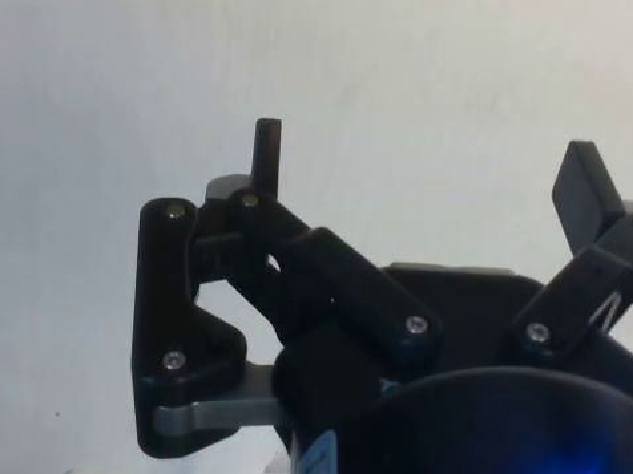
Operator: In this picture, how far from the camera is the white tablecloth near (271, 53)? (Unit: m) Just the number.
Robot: 0.508
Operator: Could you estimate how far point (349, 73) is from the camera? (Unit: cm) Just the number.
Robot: 51.7
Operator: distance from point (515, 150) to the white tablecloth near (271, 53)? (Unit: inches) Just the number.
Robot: 7.0
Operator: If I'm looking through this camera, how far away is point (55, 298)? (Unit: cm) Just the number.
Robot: 62.4
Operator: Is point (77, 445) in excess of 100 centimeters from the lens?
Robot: nope
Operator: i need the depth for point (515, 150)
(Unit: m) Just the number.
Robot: 0.557
